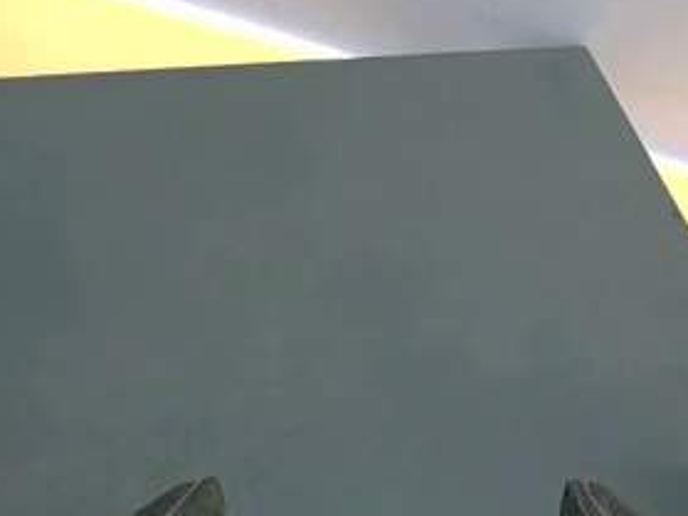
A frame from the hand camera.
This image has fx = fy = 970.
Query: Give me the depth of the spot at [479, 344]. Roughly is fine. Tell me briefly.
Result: Close to 0.35 m.
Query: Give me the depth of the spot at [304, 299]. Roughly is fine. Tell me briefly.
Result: Close to 0.31 m.
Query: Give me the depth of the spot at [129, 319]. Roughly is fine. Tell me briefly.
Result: Close to 0.27 m.
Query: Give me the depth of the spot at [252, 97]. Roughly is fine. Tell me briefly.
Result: Close to 0.34 m.
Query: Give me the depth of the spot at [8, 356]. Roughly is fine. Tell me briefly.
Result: Close to 0.25 m.
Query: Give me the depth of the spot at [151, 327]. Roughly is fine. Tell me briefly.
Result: Close to 0.28 m.
